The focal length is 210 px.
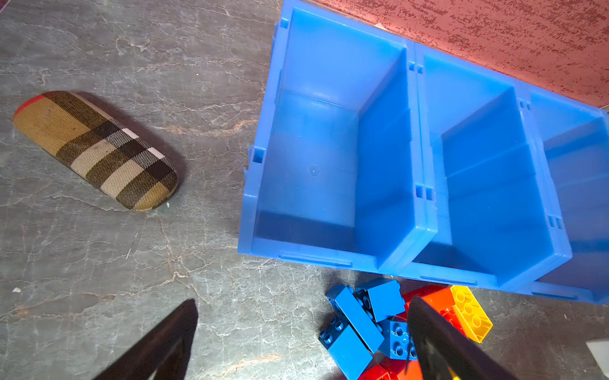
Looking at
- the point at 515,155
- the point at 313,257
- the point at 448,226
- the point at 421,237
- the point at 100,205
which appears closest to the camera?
the point at 421,237

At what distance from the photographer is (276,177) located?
276 millimetres

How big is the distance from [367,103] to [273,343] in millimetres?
308

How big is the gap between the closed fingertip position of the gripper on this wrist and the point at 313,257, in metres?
0.112

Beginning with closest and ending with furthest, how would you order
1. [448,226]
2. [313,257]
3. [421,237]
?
[421,237]
[313,257]
[448,226]

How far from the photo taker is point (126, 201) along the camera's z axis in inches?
8.10

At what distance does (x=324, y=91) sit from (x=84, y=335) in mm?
370

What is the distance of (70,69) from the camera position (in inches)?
10.26

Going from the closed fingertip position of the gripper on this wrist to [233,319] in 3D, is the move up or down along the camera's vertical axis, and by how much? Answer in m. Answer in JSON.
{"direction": "down", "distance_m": 0.080}

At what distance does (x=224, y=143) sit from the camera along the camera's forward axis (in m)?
0.278

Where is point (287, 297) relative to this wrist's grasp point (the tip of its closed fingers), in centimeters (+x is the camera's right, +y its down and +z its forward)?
(-1.7, 6.7, 14.9)

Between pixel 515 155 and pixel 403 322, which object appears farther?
pixel 515 155

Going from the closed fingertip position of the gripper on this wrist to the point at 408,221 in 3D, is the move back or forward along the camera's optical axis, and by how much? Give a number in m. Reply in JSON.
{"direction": "forward", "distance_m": 0.089}

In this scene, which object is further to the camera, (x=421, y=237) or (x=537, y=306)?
(x=537, y=306)

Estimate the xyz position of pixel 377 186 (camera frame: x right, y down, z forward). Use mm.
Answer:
(87, -1, 244)

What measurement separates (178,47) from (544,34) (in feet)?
2.159

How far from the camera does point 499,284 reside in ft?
0.793

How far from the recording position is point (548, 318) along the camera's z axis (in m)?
0.314

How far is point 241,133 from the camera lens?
288 millimetres

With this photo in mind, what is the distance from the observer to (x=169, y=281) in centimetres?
22.2

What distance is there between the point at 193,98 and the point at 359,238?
0.277 metres

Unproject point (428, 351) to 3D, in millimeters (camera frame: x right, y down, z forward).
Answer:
(49, 59, 81)

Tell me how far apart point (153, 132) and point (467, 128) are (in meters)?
0.432

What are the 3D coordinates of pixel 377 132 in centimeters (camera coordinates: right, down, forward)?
(9.5, -6.4, 26.7)

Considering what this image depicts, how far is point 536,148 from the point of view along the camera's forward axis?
0.240m

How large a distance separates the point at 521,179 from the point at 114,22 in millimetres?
546

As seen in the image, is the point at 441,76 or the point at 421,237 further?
the point at 441,76
